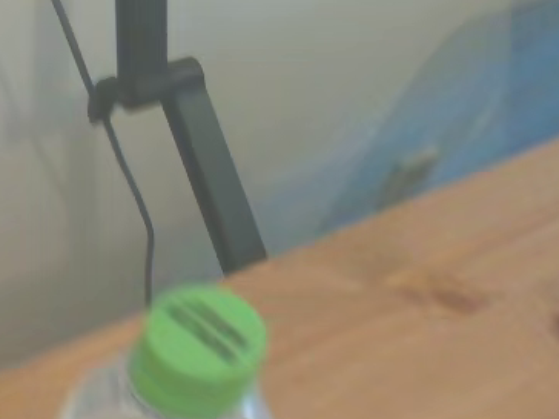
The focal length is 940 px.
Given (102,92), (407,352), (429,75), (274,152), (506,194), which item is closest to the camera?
(407,352)

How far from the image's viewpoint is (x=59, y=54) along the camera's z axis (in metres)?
0.72

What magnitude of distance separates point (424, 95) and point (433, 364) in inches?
27.88

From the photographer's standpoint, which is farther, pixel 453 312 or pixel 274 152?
pixel 274 152

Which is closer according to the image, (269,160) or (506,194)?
(506,194)

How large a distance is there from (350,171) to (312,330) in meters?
0.69

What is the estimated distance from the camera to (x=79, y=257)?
922 mm

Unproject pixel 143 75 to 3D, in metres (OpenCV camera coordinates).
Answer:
(-0.080, -0.079, 0.551)

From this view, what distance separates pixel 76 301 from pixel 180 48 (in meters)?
0.31

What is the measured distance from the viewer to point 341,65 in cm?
99.5

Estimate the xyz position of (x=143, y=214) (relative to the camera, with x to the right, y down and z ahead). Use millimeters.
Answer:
(-102, 4, 706)

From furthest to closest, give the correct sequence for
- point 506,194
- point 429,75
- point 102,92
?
point 429,75, point 506,194, point 102,92

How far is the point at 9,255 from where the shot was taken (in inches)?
33.51

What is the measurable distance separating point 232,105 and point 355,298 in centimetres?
43.8

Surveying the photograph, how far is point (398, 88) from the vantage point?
1108 millimetres

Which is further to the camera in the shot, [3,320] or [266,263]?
[3,320]

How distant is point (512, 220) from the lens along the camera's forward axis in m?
0.60

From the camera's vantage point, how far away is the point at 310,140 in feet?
3.48

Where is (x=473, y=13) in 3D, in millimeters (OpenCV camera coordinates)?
(224, -228, 1102)

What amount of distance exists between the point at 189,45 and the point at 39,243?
0.23 m

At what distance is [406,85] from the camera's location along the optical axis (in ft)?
3.66

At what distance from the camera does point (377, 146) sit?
1.17m

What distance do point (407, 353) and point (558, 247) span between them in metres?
0.15
